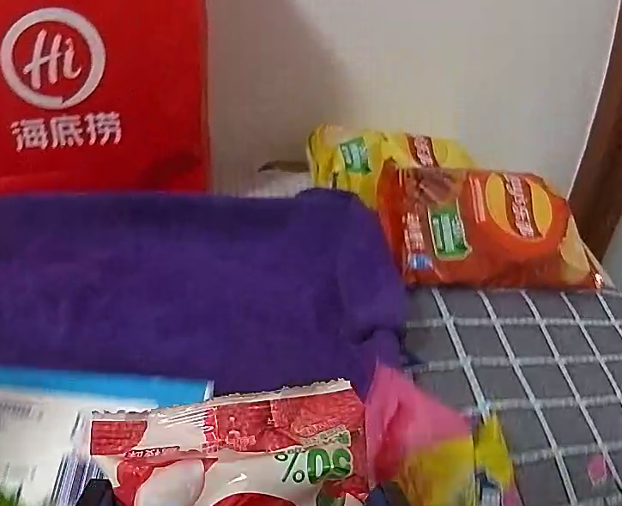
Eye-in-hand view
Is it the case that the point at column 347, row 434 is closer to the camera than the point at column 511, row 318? yep
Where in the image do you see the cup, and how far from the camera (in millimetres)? not visible
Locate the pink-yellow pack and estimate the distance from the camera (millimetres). column 457, row 486, 200 millimetres
